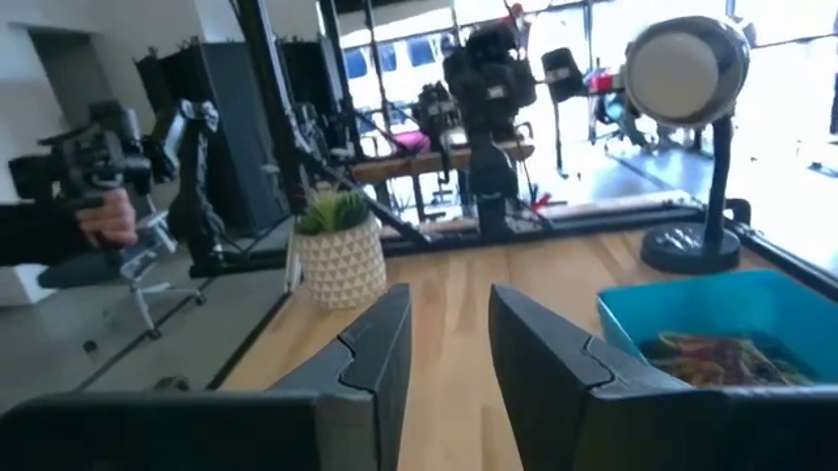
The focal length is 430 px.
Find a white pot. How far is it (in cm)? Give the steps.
Location: (342, 257)
Edge pixels: (304, 277), (383, 257)
Size in the image = √((383 - 304)² + (277 - 257)²) = 81 px
Real size ≈ 12.5 cm
Depth = focal length · real size / size in the image = 430 · 12.5 / 81 = 66.4 cm
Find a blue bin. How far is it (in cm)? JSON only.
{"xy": [749, 301], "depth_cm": 45.1}
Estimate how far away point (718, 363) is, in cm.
39.1
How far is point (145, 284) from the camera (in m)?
3.06
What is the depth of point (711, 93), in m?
0.46
